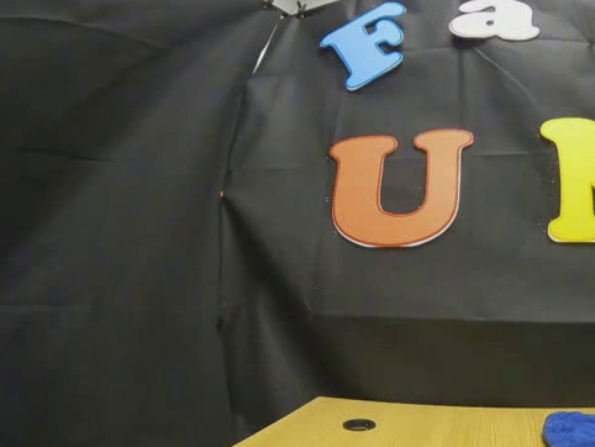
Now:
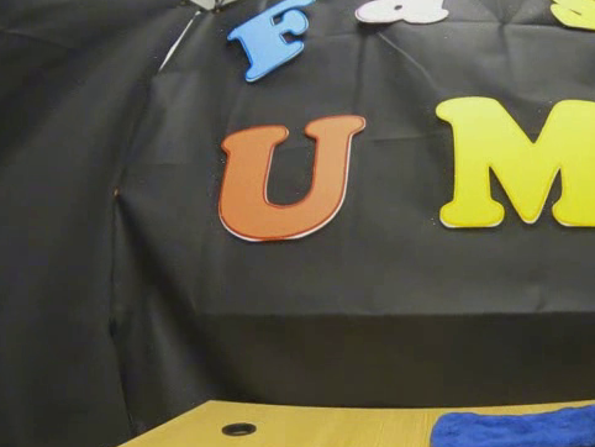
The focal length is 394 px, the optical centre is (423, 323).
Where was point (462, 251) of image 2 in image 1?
[566, 264]
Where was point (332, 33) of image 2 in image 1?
[429, 46]
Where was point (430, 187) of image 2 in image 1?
[537, 202]
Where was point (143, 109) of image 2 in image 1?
[240, 113]
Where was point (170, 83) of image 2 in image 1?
[268, 87]
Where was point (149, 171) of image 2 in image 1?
[254, 174]
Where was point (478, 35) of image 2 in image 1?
[570, 54]
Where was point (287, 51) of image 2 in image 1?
[385, 62]
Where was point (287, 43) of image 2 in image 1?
[384, 54]
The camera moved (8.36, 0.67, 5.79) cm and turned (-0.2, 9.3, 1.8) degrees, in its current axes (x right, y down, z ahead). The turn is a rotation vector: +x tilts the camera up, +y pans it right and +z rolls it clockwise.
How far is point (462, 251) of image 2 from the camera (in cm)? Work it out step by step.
Match in image 1: (566, 264)
Lens distortion: too large to triangulate
Estimated depth ≈ 65.4 cm
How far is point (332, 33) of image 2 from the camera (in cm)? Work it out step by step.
Match in image 1: (429, 46)
Lens distortion: too large to triangulate
Estimated depth ≈ 67.7 cm
